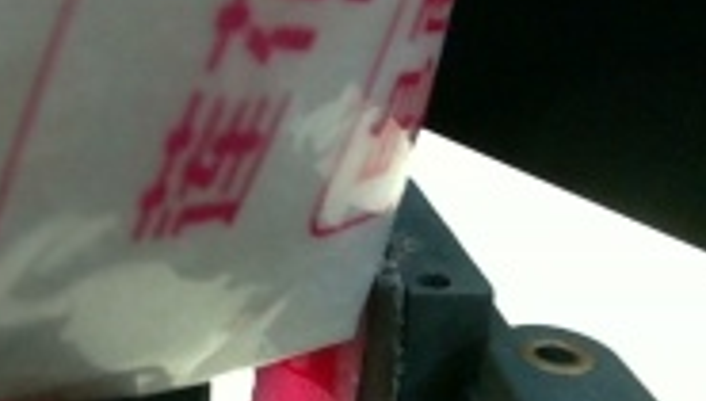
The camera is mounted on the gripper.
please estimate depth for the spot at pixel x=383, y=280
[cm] 7.7 cm.
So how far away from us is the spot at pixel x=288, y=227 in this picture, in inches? It's about 3.2 in away.
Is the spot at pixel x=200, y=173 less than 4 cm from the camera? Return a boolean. False
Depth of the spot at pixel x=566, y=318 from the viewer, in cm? The spot at pixel x=566, y=318 sits about 27.1 cm away.
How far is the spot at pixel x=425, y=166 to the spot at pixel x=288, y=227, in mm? It comes to 260 mm.
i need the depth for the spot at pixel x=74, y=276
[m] Depth: 0.067 m.
